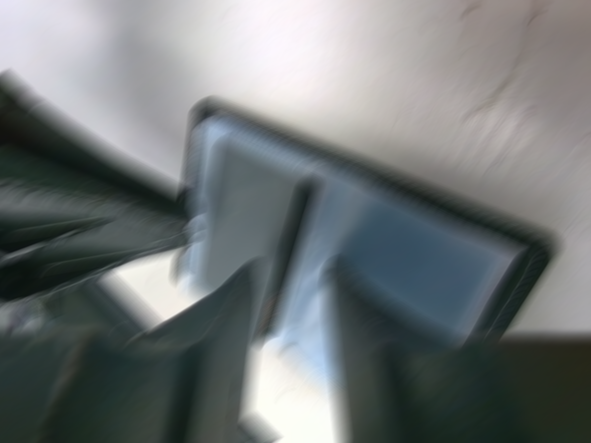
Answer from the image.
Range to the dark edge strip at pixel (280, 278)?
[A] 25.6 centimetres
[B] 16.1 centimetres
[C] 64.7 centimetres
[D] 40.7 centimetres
[B] 16.1 centimetres

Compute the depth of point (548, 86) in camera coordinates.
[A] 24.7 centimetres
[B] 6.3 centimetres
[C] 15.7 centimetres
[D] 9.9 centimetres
[D] 9.9 centimetres

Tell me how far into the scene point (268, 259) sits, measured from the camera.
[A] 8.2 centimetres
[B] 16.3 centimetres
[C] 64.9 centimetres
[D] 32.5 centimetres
[B] 16.3 centimetres

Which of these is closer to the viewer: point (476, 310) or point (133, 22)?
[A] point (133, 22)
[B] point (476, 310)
[B] point (476, 310)

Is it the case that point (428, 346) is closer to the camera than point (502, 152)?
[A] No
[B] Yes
[B] Yes

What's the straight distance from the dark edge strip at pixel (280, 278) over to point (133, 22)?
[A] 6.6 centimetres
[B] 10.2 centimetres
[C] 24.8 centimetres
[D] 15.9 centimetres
[D] 15.9 centimetres

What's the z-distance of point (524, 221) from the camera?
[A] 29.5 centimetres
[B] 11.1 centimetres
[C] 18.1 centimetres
[B] 11.1 centimetres

